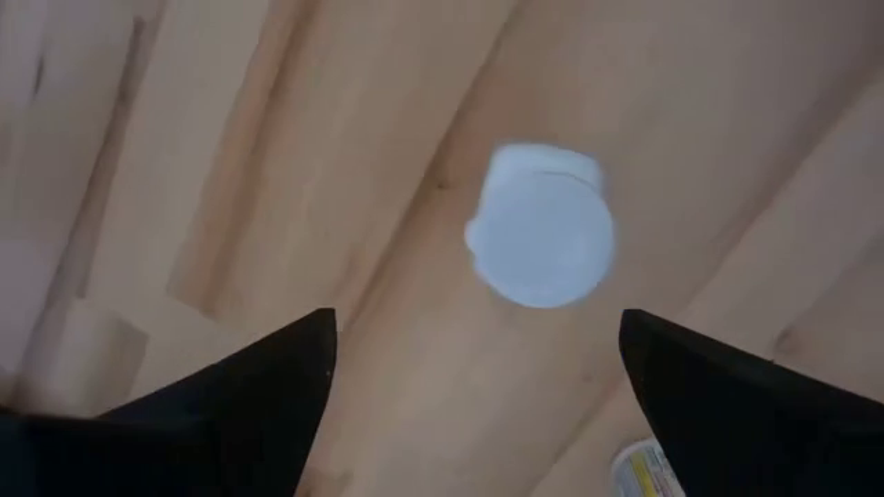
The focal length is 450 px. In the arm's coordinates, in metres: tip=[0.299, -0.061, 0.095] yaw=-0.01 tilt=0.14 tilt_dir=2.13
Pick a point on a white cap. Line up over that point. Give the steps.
White cap: pixel (542, 227)
Where the gripper would land: (485, 298)
Gap right in the picture ≈ 0.015 m
Gap up in the picture ≈ 0.022 m
Picture right, in the arm's axes = (cos(yaw), sin(yaw)) = (cos(-0.01), sin(-0.01)) = (1.000, -0.010)
Picture up, in the arm's axes = (-sin(yaw), cos(yaw)) = (0.010, 1.000)
Move = gap right × picture right + gap up × picture up = 0.015 × (1.000, -0.010) + 0.022 × (0.010, 1.000) = (0.015, 0.022) m
Target = tip + move = (0.299, -0.061) + (0.015, 0.022) = (0.314, -0.039) m
Length of the move = √(0.015² + 0.022²) = 0.027 m
Lined up to begin with (within 0.02 m)? 0.027 ≥ 0.02, so no
